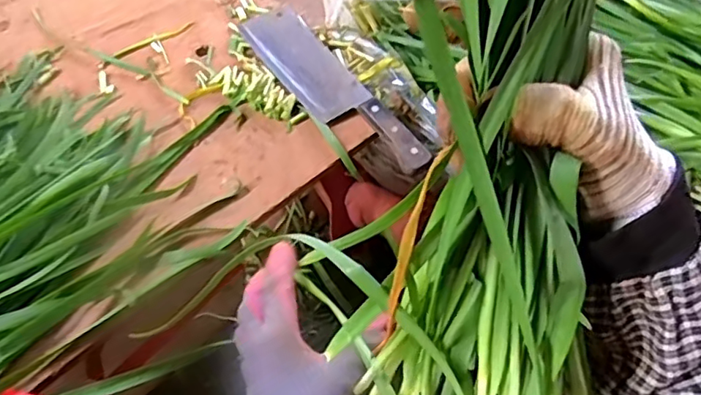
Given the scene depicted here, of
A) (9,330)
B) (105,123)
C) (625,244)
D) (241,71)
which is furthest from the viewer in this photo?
(241,71)

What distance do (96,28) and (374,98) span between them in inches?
13.42

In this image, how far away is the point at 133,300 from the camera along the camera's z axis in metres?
0.460

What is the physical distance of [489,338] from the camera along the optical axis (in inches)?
10.24

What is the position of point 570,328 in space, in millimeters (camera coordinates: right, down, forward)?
(91, 54, 234)

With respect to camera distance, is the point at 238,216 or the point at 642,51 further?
the point at 642,51

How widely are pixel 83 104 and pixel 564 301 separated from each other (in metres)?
0.509

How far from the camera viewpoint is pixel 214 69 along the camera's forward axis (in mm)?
626

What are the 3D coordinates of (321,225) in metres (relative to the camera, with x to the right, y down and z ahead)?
(-0.050, 0.049, 0.964)

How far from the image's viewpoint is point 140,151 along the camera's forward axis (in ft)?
1.802

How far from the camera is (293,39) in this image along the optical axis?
656mm

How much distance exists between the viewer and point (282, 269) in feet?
1.286

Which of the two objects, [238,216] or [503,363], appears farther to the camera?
[238,216]

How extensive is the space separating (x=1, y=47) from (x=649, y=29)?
717mm

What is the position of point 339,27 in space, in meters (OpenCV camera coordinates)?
(-0.013, -0.204, 0.672)

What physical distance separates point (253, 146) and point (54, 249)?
205mm

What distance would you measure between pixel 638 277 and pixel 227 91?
1.495 feet

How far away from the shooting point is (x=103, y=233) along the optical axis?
495 millimetres

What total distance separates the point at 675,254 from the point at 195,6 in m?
0.610

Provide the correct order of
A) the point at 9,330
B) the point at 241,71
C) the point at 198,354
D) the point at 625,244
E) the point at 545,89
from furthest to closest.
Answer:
the point at 241,71, the point at 198,354, the point at 9,330, the point at 625,244, the point at 545,89

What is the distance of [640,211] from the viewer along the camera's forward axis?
253 mm

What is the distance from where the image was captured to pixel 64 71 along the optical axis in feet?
1.977

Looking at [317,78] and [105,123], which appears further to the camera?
[317,78]
